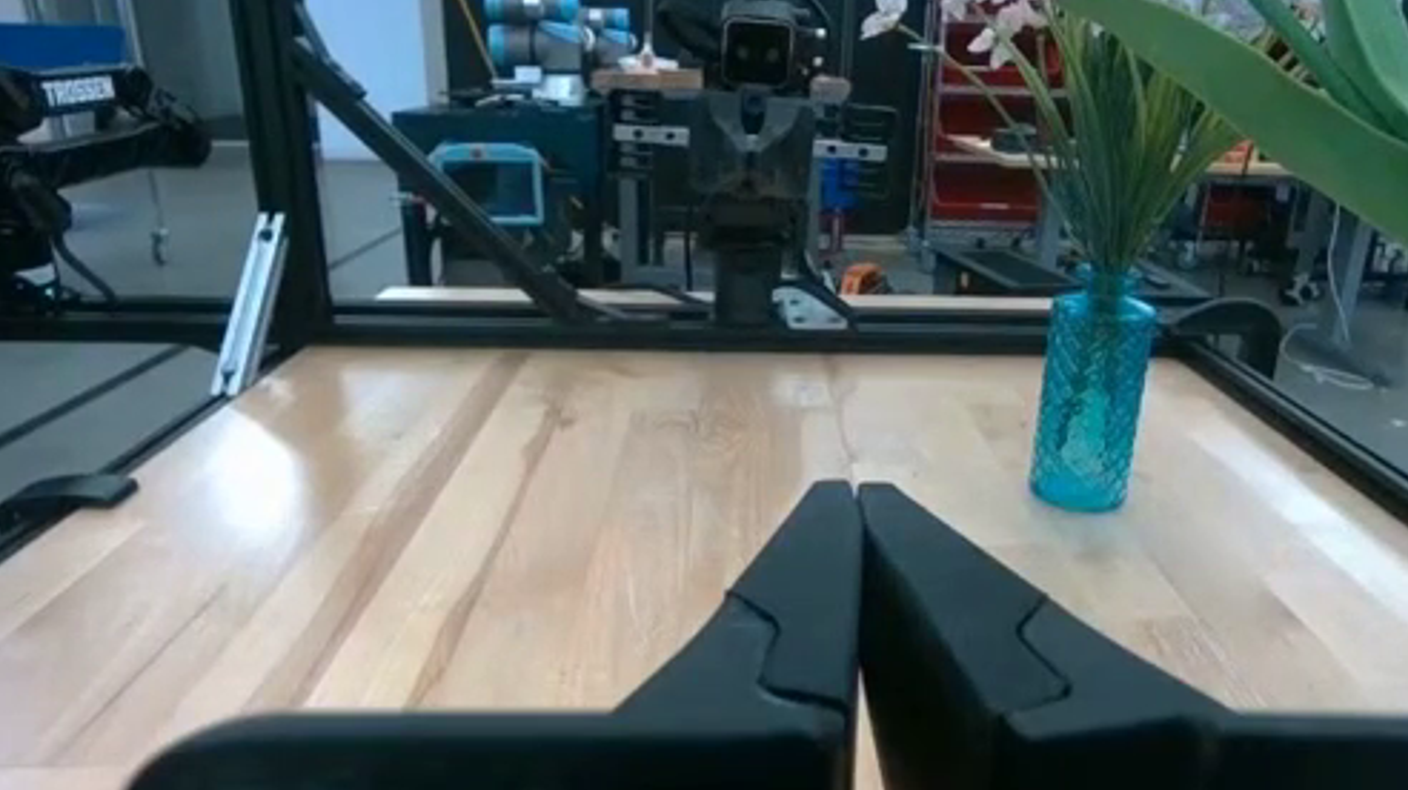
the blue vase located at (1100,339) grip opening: 5.4 centimetres
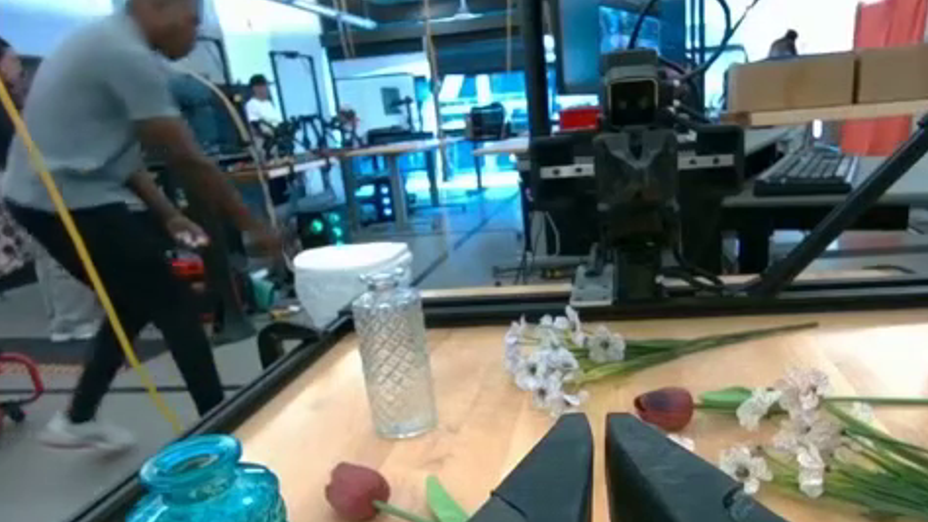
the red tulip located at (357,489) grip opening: 4.0 centimetres
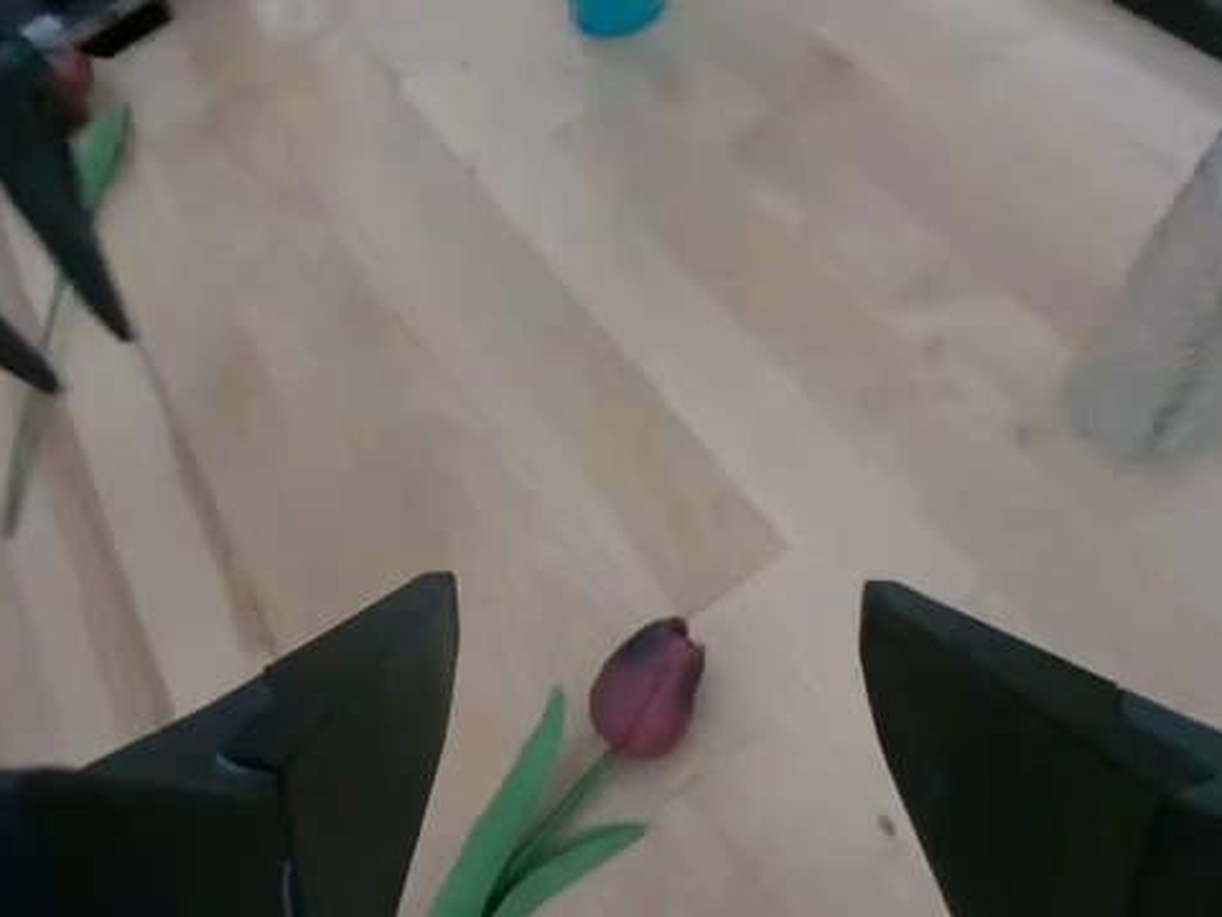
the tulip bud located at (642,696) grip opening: 4.4 centimetres
